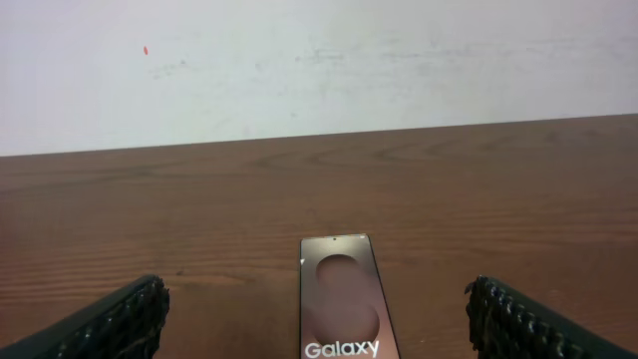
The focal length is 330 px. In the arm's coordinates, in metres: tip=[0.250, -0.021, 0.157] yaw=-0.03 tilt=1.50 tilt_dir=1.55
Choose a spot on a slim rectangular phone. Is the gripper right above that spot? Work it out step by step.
Slim rectangular phone: pixel (344, 315)
Going straight down, the gripper lands: below the image
Error right in the image ≈ 0.017 m
Error up in the image ≈ 0.112 m
Image right, in the arm's axes = (cos(yaw), sin(yaw)) = (cos(-0.03), sin(-0.03)) = (1.000, -0.030)
Image up, in the arm's axes = (-sin(yaw), cos(yaw)) = (0.030, 1.000)
Move = error right · image right + error up · image up = 0.017 · (1.000, -0.030) + 0.112 · (0.030, 1.000) = (0.020, 0.111) m
Target = tip + move = (0.250, -0.021) + (0.020, 0.111) = (0.270, 0.090) m
Distance to move = √(0.020² + 0.111²) = 0.113 m
Lined up (within 0.02 m)? 0.113 ≥ 0.02, so no
